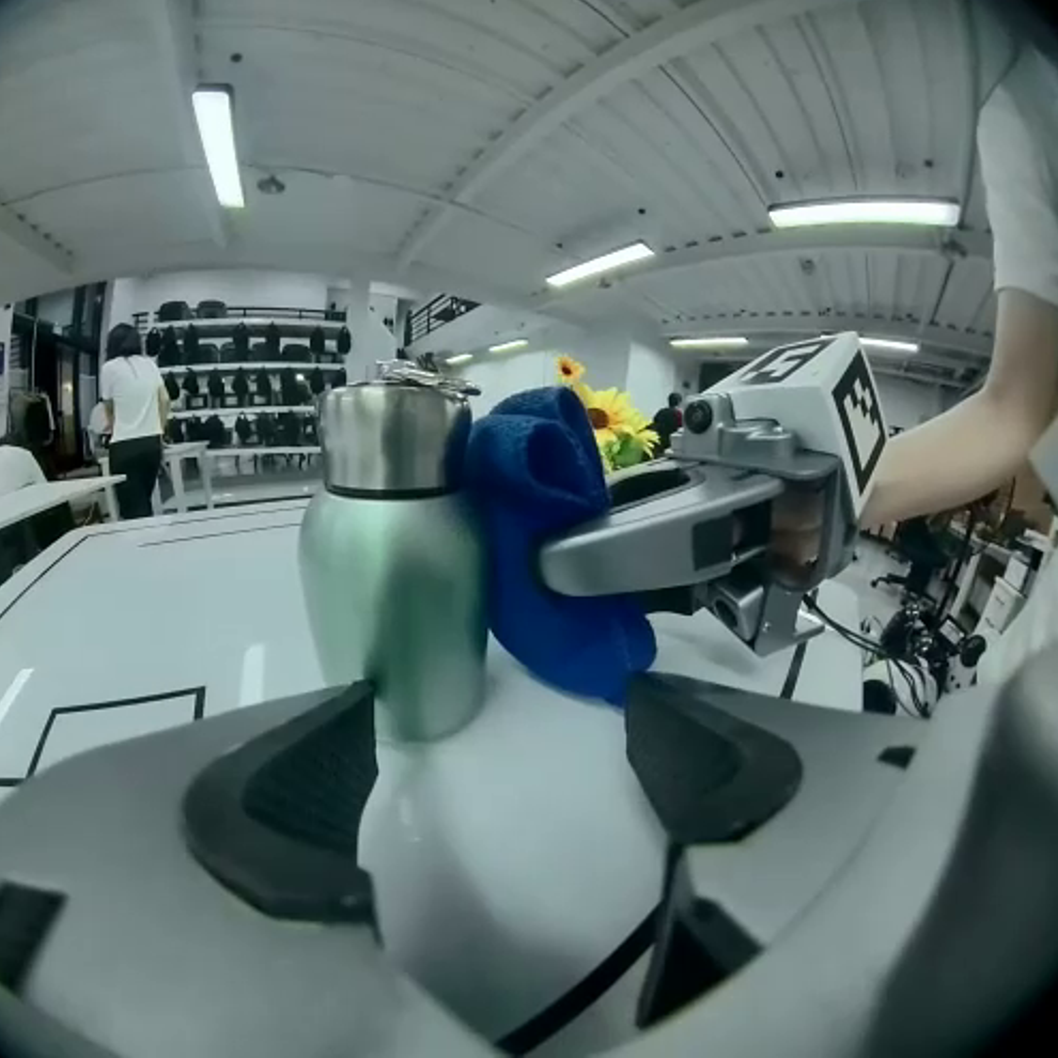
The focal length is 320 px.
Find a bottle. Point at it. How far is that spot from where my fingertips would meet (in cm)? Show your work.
Where the fingertips would meet: at (520, 663), depth ≈ 11.0 cm
Bottle: at (392, 554), depth ≈ 9.9 cm
Forward = object depth - fingertip depth = 9.9 - 11.0 = -1.1 cm
Right of the fingertips ≈ -4.2 cm
Down from the fingertips ≈ -4.1 cm
Straight-line distance = sqrt(forward^2 + right^2 + down^2) = sqrt((-1.1)^2 + (-4.2)^2 + (-4.1)^2) = 6.0 cm
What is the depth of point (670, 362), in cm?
450.5
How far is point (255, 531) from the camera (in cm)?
30.9
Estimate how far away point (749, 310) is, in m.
2.988
